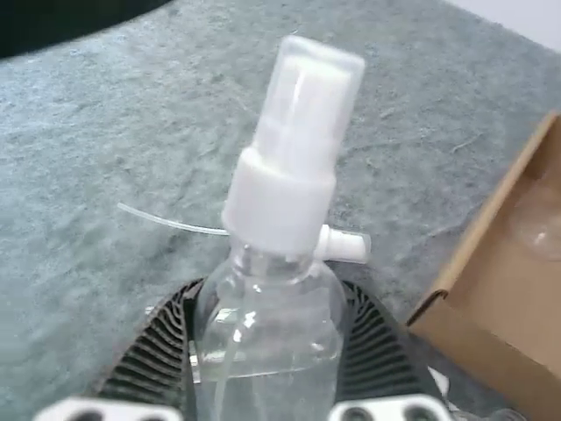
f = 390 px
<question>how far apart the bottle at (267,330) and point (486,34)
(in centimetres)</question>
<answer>39.8</answer>
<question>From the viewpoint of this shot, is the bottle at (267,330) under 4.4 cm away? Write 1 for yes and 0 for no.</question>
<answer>0</answer>
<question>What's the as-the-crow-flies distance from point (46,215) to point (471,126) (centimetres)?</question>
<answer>31.2</answer>
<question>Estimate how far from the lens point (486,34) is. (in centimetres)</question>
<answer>38.2</answer>
